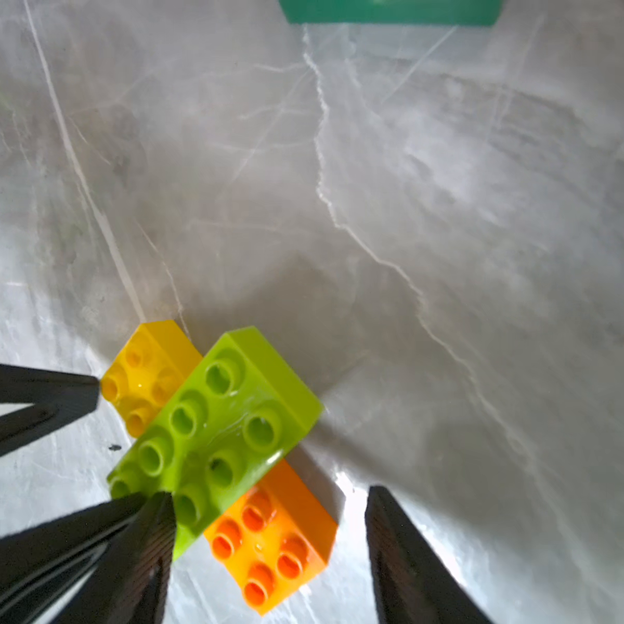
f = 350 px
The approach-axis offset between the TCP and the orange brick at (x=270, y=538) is 0.6 cm.
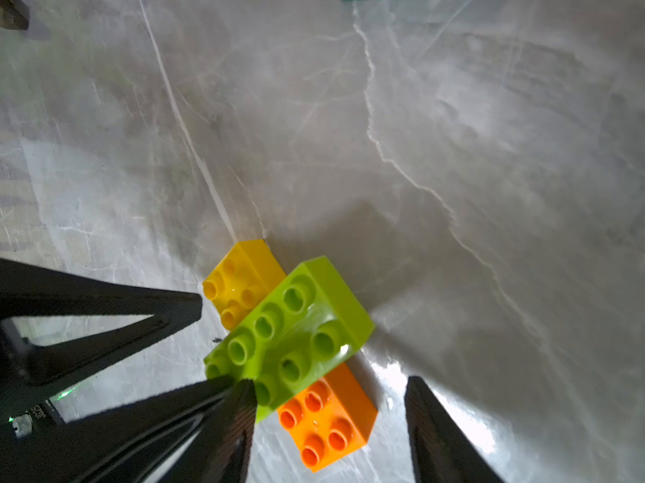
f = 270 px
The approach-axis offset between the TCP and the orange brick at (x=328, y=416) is 0.7 cm.
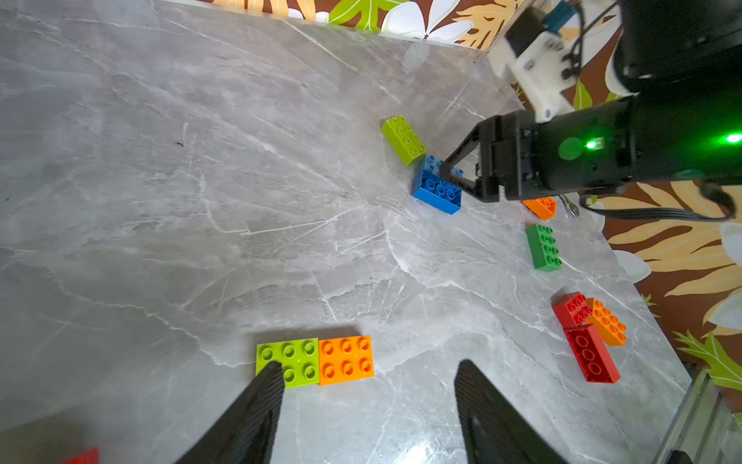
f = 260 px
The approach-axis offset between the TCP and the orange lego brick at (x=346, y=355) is 9.1 cm.
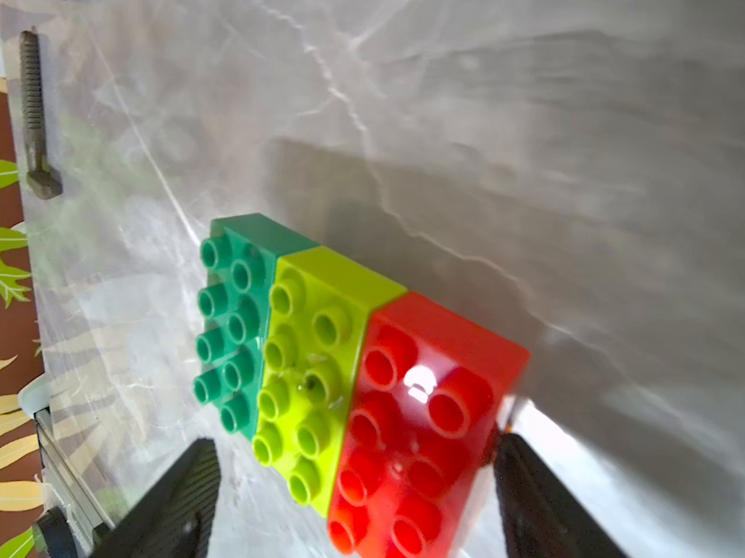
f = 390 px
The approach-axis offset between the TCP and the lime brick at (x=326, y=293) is 2.1 cm.
